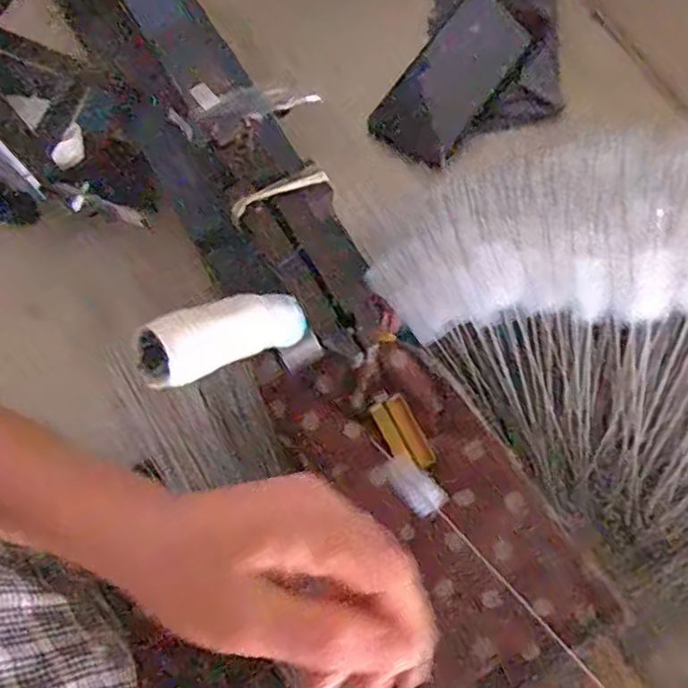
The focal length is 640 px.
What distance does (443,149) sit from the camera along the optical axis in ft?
1.736

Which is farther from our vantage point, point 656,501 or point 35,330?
point 35,330

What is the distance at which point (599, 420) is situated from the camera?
408mm

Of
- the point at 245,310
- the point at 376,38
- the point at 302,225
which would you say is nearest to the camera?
the point at 245,310

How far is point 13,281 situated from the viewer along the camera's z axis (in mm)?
535

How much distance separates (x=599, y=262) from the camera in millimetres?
347

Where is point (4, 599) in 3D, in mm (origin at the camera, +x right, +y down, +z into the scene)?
(-144, 109, 275)

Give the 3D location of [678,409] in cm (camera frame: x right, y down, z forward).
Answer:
(20.0, 3.9, 38.5)

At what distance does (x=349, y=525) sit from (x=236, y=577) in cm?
4.5

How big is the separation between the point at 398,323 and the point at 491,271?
0.221 ft

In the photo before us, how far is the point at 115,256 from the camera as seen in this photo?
53.0 centimetres

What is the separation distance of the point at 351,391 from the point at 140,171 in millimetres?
236

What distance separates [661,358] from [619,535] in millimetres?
137

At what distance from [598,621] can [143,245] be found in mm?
428

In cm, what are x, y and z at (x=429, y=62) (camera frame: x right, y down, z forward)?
(7.3, -24.2, 55.5)

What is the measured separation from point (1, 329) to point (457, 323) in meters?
0.380

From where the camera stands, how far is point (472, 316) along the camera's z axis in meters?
0.399

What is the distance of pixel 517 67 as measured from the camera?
53.8cm

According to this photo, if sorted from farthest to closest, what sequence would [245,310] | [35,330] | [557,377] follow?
[35,330]
[557,377]
[245,310]

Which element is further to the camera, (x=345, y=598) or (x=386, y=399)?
(x=386, y=399)

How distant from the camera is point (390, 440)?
41.3 centimetres

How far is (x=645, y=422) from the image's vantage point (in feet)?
1.303

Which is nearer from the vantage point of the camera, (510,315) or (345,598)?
(345,598)
